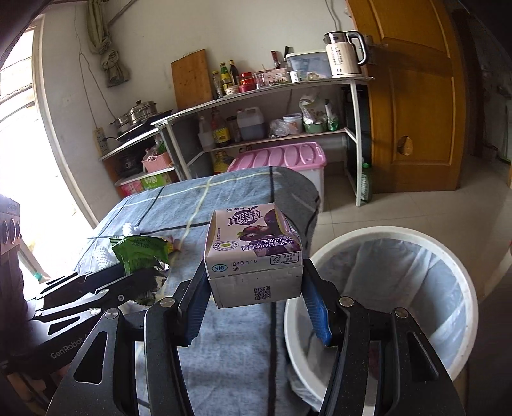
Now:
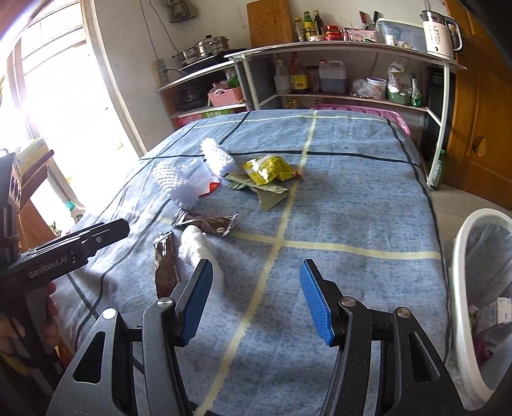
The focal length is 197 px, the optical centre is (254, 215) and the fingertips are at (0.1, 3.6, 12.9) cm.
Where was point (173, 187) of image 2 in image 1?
[104, 267]
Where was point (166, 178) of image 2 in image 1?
[100, 260]
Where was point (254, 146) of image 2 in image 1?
[159, 224]
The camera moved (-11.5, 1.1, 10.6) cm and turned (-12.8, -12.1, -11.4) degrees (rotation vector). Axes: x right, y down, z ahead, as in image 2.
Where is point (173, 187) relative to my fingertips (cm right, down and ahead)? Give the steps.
In image 1: (104, 267)
Lens distortion: too large to triangulate
Estimated depth ≈ 21.4 cm
Right of the camera ≈ -9.4 cm
Down from the camera ≈ -3.2 cm
Offset = (right, down, depth) - fingertips = (-9.4, -3.2, 21.4) - (0.1, 3.6, 12.9) = (-9.5, -6.8, 8.5) cm
Between the fingers? no
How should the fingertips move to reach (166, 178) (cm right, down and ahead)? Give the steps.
In image 1: (100, 260)
Lens distortion: too large to triangulate
Estimated depth ≈ 24.2 cm
Right of the camera ≈ -11.8 cm
Down from the camera ≈ -5.0 cm
Offset = (right, down, depth) - fingertips = (-11.8, -5.0, 24.2) - (0.1, 3.6, 12.9) = (-11.9, -8.6, 11.3) cm
Between the fingers? no
